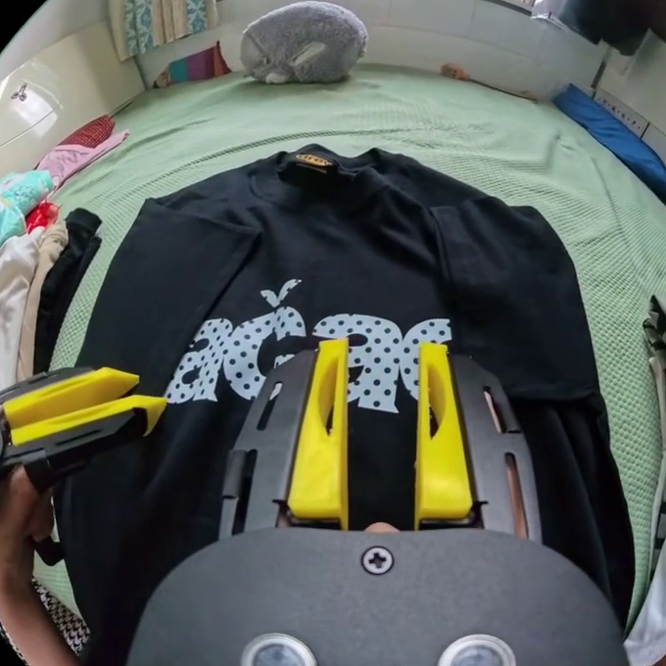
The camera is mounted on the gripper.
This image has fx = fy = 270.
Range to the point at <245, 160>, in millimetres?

361 millimetres

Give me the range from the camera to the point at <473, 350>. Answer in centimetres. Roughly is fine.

18 centimetres

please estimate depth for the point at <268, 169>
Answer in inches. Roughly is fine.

13 inches

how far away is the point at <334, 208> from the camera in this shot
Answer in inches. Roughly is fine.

11 inches

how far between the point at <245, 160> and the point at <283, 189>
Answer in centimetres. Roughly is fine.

13 centimetres

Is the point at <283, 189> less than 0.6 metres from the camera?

yes

